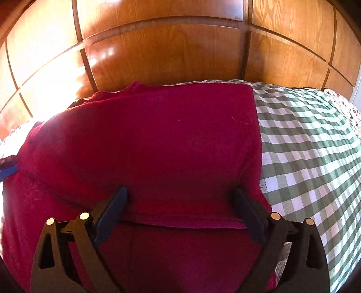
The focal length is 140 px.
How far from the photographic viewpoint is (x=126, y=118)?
0.153m

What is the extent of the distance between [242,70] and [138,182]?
13.70 inches

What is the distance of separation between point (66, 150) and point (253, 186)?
8.88 inches

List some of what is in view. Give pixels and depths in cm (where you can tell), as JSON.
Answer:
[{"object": "green-and-white checked cloth", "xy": [311, 144]}, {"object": "wooden panelled headboard", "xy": [169, 52], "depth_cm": 25.2}, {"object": "dark red garment", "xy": [147, 140], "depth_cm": 14.1}]

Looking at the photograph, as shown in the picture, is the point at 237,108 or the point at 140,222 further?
the point at 237,108

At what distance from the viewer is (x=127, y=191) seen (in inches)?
4.59

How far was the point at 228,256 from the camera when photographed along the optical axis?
0.282 feet

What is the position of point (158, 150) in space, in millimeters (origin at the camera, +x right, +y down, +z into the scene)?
(-22, -1, 135)

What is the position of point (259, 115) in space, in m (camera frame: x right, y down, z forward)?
(0.130, -0.059, 0.200)

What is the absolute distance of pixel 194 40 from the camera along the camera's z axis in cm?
23.1

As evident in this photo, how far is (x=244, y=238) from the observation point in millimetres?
93

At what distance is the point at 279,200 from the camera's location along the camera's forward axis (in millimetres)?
121

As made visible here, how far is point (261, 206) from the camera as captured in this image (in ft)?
0.265

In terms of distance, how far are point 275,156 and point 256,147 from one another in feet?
0.190

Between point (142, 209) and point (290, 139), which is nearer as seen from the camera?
point (142, 209)

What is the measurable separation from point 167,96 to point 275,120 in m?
0.181

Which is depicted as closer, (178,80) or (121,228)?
(121,228)

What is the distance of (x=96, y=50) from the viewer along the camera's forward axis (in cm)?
21.8
